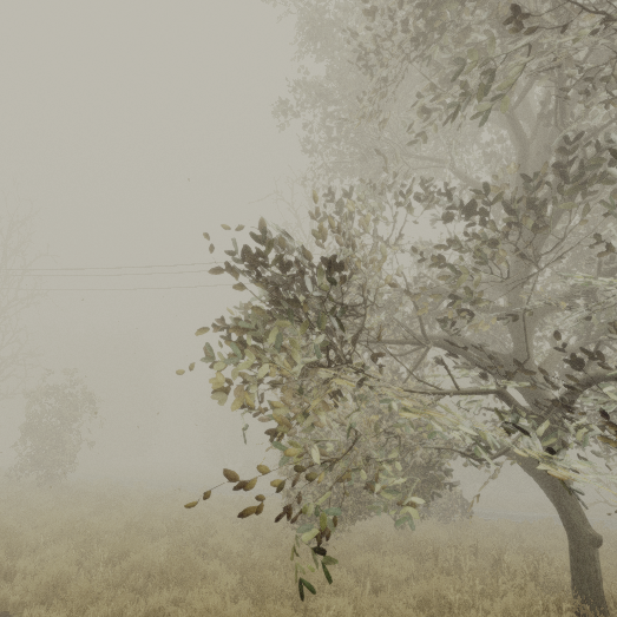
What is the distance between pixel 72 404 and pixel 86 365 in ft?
107

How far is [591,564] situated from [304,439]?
555cm

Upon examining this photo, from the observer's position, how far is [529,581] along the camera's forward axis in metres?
6.91

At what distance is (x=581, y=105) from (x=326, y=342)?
10.9m

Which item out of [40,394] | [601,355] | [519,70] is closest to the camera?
[519,70]

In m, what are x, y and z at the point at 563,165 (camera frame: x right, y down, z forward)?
(2.97, -1.65, 4.59)

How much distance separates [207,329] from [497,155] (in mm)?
10984

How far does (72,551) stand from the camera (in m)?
6.24

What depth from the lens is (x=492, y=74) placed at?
3.68 metres

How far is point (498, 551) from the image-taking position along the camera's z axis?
8338 millimetres

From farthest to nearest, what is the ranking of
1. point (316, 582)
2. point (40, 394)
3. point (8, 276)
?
point (8, 276) → point (40, 394) → point (316, 582)

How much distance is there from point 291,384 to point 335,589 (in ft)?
15.2

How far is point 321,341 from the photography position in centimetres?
329

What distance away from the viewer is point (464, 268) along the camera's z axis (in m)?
4.99

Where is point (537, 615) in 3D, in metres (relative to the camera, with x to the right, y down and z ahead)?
(3.24, 4.37, 5.29)

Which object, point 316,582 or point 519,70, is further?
point 316,582

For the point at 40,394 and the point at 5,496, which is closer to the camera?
the point at 5,496

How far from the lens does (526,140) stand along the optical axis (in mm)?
7468

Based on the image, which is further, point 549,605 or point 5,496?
point 5,496

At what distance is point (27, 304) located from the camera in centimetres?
2107
